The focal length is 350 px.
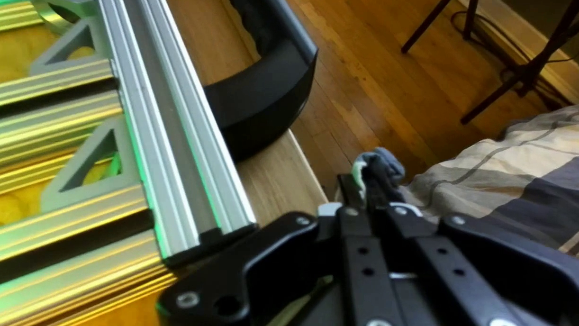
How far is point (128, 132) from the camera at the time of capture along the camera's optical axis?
15.8 centimetres

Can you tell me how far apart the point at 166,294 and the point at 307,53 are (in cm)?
14.4

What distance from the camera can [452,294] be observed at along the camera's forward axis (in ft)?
0.257

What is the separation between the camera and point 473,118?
1.132 m

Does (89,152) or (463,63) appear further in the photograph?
(463,63)

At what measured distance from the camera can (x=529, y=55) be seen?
126.8 centimetres

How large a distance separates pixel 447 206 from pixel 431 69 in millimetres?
1040

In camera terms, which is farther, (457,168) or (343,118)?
(343,118)

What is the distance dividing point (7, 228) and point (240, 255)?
0.308 ft

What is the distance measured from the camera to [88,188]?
0.142m

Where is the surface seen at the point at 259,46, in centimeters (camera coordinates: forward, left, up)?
(21.6, 1.8, 7.3)

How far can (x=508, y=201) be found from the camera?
13.62 inches

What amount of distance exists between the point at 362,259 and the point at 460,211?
29.8 cm

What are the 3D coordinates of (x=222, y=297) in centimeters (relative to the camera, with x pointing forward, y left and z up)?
(8.7, 1.7, -3.3)

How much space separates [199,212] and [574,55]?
58.50 inches

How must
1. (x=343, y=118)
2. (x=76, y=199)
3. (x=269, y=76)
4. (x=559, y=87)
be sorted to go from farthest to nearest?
(x=559, y=87), (x=343, y=118), (x=269, y=76), (x=76, y=199)

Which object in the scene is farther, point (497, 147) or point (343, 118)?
point (343, 118)

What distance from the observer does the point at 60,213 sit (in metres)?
0.134

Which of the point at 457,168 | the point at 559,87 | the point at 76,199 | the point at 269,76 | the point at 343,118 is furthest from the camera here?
the point at 559,87

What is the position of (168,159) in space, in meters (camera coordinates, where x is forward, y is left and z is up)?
(0.149, 0.052, 0.001)

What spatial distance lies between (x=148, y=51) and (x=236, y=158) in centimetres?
7.3

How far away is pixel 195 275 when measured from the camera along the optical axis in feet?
0.308

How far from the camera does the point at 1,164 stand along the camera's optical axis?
0.159 metres
